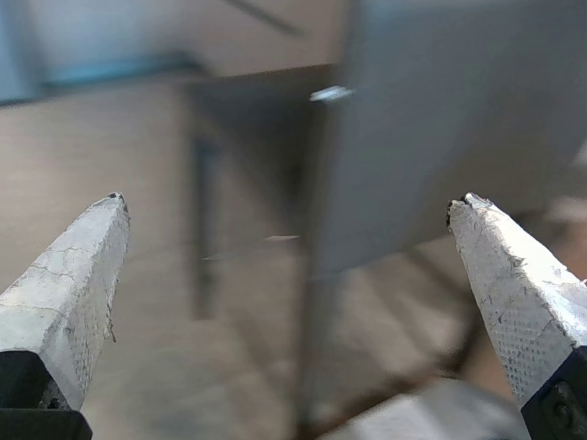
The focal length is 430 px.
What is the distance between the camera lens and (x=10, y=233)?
1151mm

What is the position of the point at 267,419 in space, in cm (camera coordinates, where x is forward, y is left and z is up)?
(83.0, 5.2, -39.2)

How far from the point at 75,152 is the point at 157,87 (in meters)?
0.632

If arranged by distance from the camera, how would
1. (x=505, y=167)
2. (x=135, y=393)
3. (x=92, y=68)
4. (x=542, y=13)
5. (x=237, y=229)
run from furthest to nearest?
(x=92, y=68) → (x=237, y=229) → (x=135, y=393) → (x=505, y=167) → (x=542, y=13)

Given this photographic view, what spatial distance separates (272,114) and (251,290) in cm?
58.2

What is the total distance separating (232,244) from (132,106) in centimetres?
98.1

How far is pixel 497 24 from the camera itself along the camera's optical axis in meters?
0.317

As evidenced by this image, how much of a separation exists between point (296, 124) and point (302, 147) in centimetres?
6.0

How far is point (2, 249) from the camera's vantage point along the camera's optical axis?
1.104 metres

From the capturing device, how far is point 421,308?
3.594ft

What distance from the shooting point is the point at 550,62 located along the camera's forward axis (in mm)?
369

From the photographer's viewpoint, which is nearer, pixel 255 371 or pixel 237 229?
pixel 255 371

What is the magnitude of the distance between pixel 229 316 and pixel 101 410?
0.340 meters

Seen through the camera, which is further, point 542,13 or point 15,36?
point 15,36

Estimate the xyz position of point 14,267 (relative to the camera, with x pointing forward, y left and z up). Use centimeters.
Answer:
(106.0, 73.6, -12.5)

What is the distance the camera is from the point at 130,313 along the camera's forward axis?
0.988 metres

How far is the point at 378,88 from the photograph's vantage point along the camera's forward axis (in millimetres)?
304

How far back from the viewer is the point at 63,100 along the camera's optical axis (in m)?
1.805

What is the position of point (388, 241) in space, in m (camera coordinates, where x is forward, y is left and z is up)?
(0.425, -0.091, -0.021)

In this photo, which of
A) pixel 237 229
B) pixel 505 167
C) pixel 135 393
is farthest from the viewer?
pixel 237 229

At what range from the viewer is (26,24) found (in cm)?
156.8

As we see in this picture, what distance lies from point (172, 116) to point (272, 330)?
1.142 m
